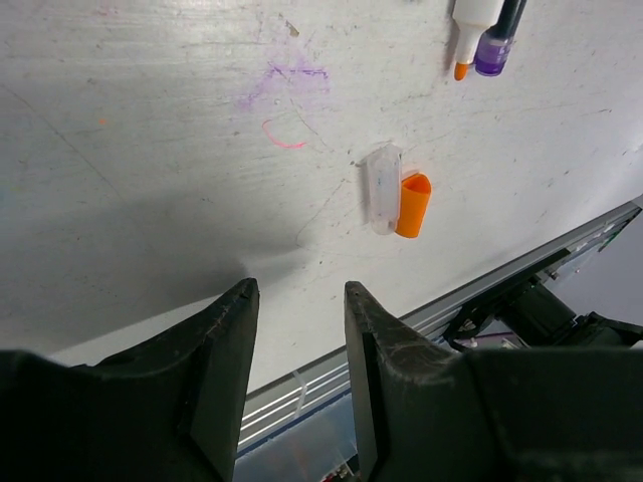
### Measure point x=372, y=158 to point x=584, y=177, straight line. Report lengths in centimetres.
Around 26.6 centimetres.

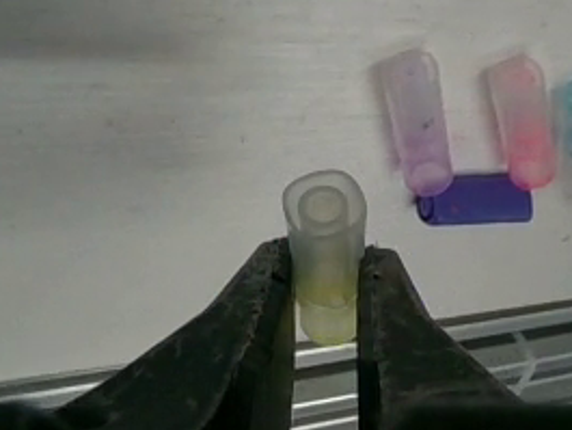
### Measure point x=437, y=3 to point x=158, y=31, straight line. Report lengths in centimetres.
Around 5.8 centimetres.

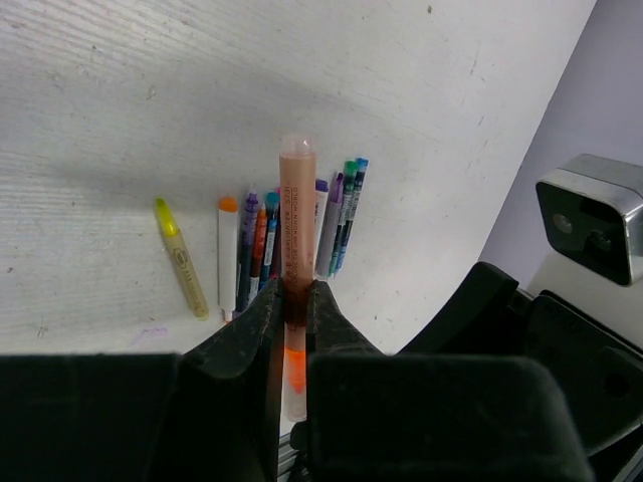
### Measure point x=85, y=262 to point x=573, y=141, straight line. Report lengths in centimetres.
Around 70.5 centimetres.

